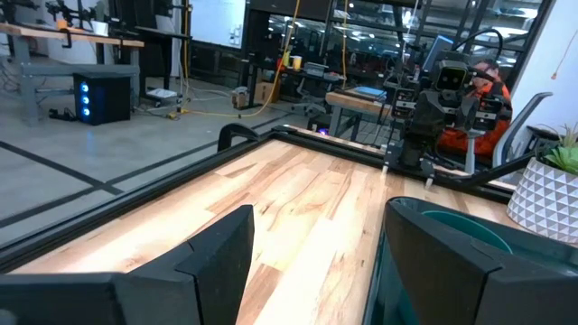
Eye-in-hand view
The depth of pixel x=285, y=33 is 4.62m.
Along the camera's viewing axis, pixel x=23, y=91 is 2.54m out.
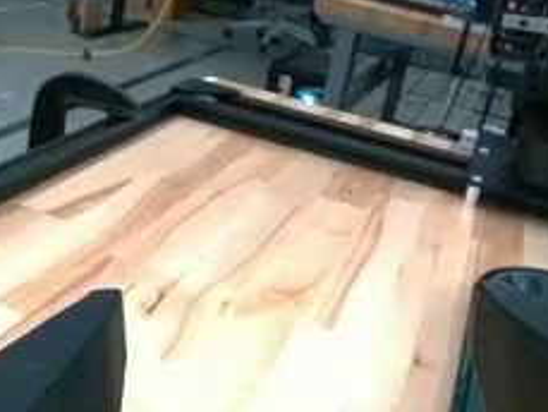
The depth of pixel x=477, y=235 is 0.66m.
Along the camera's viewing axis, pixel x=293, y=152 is 0.77m out.
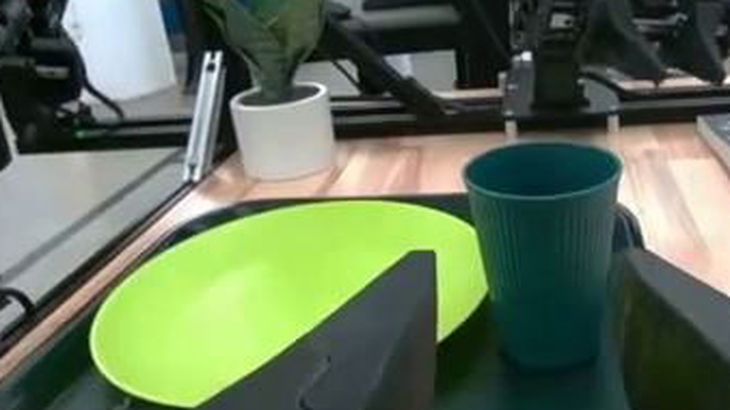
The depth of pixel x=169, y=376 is 0.41m.
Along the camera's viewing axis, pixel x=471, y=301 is 0.41m out.
